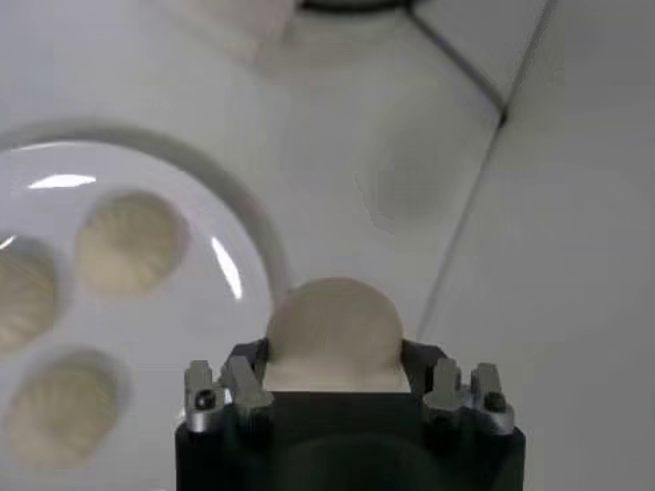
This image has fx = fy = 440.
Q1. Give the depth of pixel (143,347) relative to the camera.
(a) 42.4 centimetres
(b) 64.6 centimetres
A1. a

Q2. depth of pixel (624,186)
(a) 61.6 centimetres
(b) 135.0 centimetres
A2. a

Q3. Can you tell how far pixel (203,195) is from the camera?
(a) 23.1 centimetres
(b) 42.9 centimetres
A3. b

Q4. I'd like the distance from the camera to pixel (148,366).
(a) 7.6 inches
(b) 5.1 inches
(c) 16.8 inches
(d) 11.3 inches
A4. c

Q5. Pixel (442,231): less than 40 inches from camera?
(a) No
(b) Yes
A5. b

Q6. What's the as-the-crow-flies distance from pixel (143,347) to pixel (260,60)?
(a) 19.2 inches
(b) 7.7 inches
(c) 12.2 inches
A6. c

